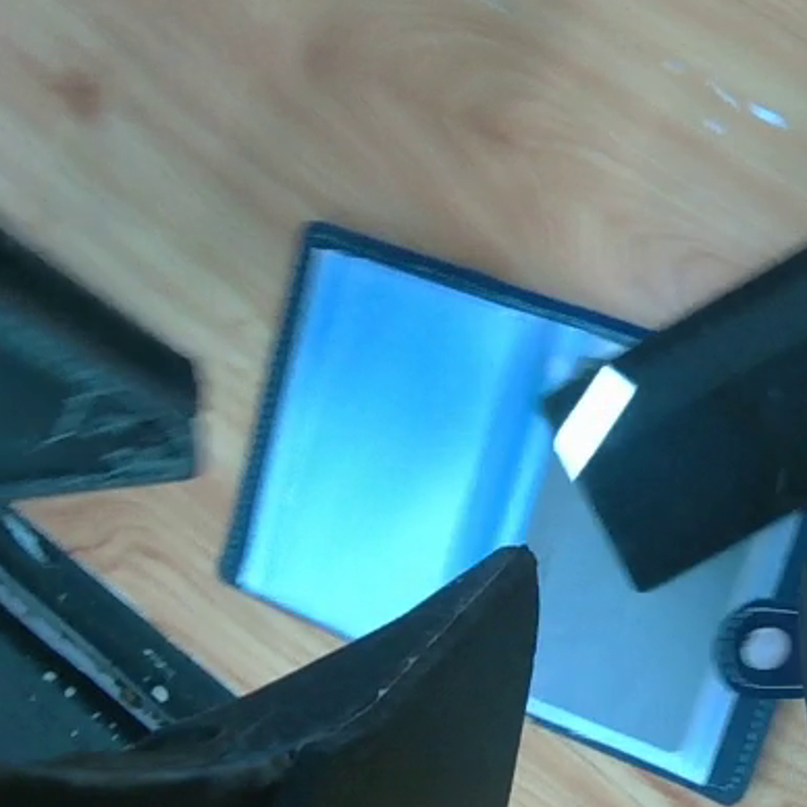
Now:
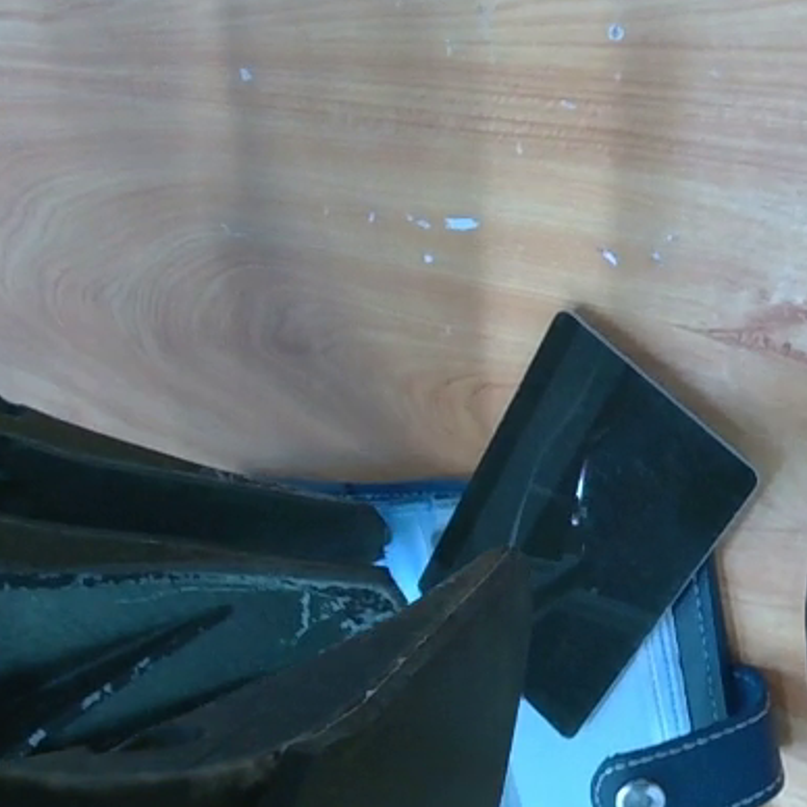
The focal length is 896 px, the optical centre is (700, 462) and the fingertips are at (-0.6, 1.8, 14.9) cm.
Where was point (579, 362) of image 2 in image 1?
out of view
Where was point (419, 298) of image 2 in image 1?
[680, 154]
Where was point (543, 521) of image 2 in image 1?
[720, 390]
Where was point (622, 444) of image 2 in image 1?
out of view
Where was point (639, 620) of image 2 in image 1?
[779, 502]
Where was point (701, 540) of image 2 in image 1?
out of view
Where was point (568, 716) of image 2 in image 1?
[654, 571]
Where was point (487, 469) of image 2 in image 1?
[688, 326]
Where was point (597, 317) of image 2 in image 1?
out of view
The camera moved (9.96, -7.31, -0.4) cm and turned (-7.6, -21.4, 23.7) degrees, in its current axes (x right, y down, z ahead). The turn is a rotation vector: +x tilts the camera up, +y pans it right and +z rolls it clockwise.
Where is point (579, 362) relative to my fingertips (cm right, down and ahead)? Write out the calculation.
In image 1: out of view, so can't triangulate
Depth by eye: about 18.0 cm
Right of the camera = (x - centre x) * depth / focal length = (579 - 700) * 18.0 / 896 = -2.4 cm
Down from the camera = (y - centre y) * depth / focal length = (362 - 462) * 18.0 / 896 = -2.0 cm
From the fingertips = (right, down, depth) - fingertips = (-2.4, -2.0, 18.0) - (-0.6, 1.8, 14.9) = (-1.8, -3.8, 3.1) cm
Would closing now pinch that exact spot? no
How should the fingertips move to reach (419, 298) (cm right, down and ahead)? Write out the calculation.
In image 1: (680, 154)
Lens distortion: small
Corrected for the turn = (680, 154) rotated by (7.6, 21.4, -23.7) degrees = (862, -32)
Disparity in x = 862 - 419 = 443 px
Pixels from centre = 862 - 700 = 162 px
Depth = (focal length * move right - pixels from centre * move ahead) / disparity = (896 * 9.96 - 162 * (-0.4)) / 443 = (8924.16 - (-64.8)) / 443 = 8988.96 / 443 = 20.3 cm
Right of the camera = (x - centre x) * depth / focal length = (419 - 700) * 20.3 / 896 = -6.4 cm
Down from the camera = (y - centre y) * depth / focal length = (298 - 462) * 20.3 / 896 = -3.7 cm
From the fingertips = (right, down, depth) - fingertips = (-6.4, -3.7, 20.3) - (-0.6, 1.8, 14.9) = (-5.8, -5.5, 5.4) cm
Would closing now pinch that exact spot? no
